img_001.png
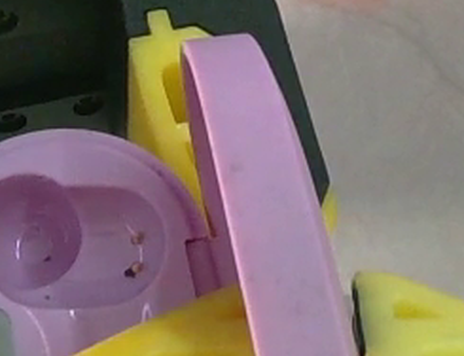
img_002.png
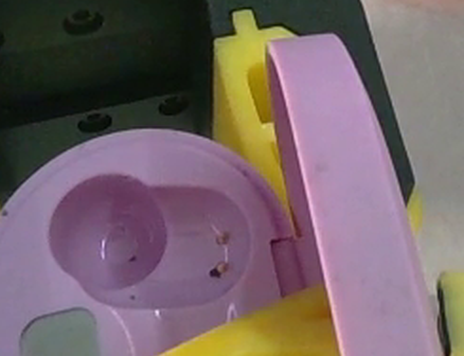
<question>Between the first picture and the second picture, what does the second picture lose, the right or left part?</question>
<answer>right</answer>
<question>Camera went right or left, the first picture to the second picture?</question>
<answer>left</answer>
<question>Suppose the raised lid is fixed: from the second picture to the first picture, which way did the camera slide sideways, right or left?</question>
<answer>right</answer>
